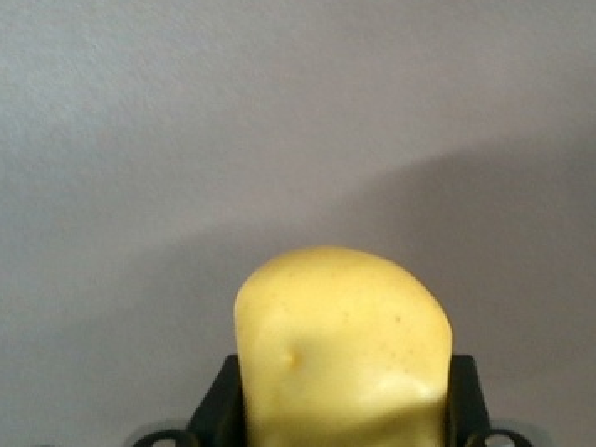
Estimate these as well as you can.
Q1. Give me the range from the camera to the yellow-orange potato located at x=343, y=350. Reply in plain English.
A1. The camera sees the yellow-orange potato located at x=343, y=350 at a depth of 14.2cm.

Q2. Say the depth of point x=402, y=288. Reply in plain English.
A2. Along the camera's viewing axis, point x=402, y=288 is 15.2cm out.

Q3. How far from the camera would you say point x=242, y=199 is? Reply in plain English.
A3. Point x=242, y=199 is at a depth of 22.9cm.

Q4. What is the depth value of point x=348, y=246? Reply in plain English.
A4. The range from the camera to point x=348, y=246 is 23.0cm.

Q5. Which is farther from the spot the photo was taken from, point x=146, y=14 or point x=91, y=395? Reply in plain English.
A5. In terms of distance to the camera, between point x=146, y=14 and point x=91, y=395 the larger belongs to point x=91, y=395.

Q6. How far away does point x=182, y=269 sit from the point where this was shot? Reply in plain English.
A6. Point x=182, y=269 has a depth from the camera of 23.9cm.

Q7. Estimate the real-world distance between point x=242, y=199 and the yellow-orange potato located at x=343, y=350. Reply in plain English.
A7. As the crow flies, point x=242, y=199 to the yellow-orange potato located at x=343, y=350 is 9.8cm.

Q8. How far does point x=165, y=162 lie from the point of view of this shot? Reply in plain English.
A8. In camera coordinates, point x=165, y=162 has a depth of 22.8cm.

